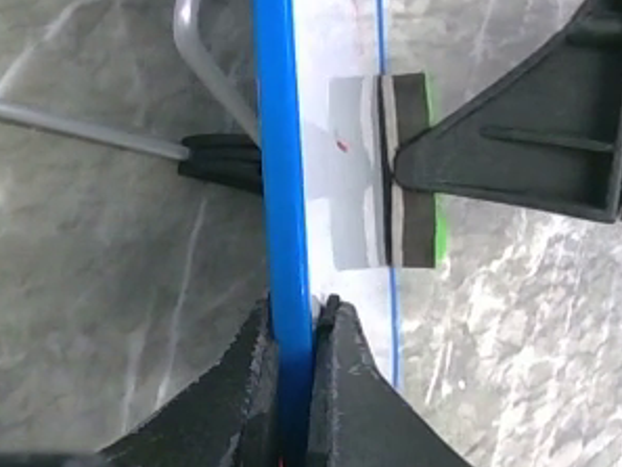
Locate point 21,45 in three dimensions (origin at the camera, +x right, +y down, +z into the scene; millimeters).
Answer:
(-88, -58, 252)

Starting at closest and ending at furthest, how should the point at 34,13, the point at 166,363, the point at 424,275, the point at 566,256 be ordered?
the point at 34,13 → the point at 166,363 → the point at 424,275 → the point at 566,256

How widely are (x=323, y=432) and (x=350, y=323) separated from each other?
0.04 metres

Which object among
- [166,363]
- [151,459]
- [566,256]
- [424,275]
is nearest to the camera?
[151,459]

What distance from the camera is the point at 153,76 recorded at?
278mm

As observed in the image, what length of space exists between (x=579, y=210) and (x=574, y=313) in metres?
0.17

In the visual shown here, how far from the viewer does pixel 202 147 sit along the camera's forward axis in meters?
0.29

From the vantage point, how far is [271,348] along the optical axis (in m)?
0.12

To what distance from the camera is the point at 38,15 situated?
0.26 meters

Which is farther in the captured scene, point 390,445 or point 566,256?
point 566,256

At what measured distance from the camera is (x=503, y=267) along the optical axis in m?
0.39

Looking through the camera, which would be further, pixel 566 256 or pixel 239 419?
pixel 566 256

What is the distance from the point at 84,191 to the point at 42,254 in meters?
0.02

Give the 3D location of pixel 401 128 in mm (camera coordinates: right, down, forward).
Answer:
(32, -38, 293)

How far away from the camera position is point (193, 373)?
28.8cm

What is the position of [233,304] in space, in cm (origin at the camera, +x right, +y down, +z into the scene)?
(-2.8, 2.6, 29.8)

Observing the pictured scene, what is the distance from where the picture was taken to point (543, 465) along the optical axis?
1.325 feet

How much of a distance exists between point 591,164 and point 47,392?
0.19m

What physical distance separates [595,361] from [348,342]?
1.135 ft

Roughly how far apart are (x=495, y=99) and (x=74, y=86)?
0.14 m

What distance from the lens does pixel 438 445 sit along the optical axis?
84mm

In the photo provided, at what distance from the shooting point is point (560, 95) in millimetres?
273

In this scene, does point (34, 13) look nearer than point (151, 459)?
No
